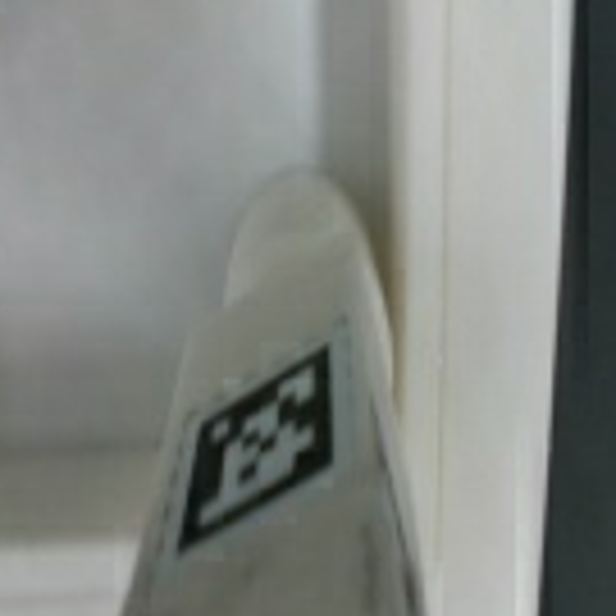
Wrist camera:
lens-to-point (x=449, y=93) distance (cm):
12
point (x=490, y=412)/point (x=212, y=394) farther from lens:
point (x=490, y=412)
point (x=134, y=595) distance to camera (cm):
8
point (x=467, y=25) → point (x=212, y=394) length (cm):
5
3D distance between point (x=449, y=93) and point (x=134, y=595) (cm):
7
